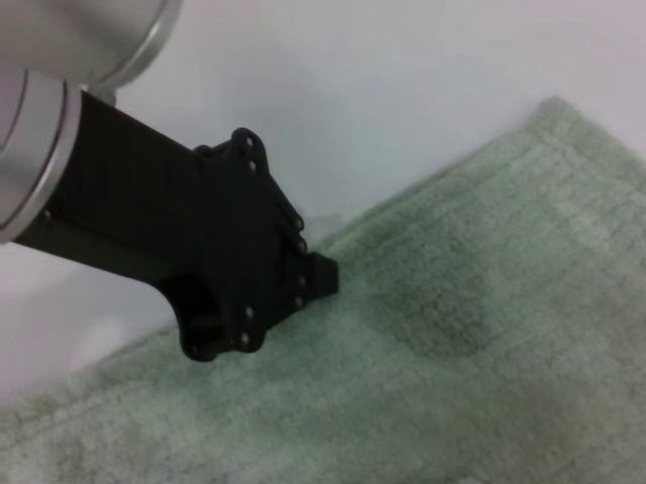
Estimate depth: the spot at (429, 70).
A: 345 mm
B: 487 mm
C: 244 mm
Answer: A
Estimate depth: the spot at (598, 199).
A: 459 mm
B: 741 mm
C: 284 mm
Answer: C
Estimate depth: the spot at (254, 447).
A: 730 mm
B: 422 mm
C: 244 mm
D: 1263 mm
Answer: C
